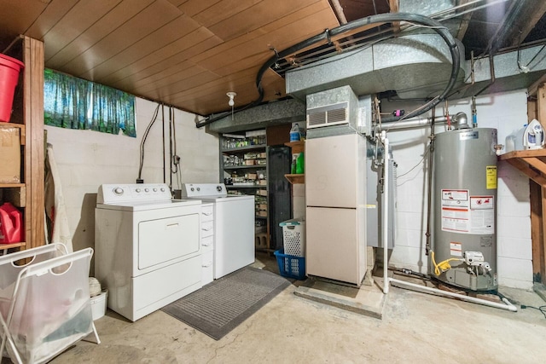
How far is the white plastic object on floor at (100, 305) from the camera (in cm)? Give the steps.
Opposite edges: (102, 290), (102, 317)
Physical size: about 23.1 cm
Apparent size = 317 - 290 = 27 px
Focal length: about 240 px
Depth = focal length * physical size / apparent size = 240 * 23.1 / 27 = 205.3 cm
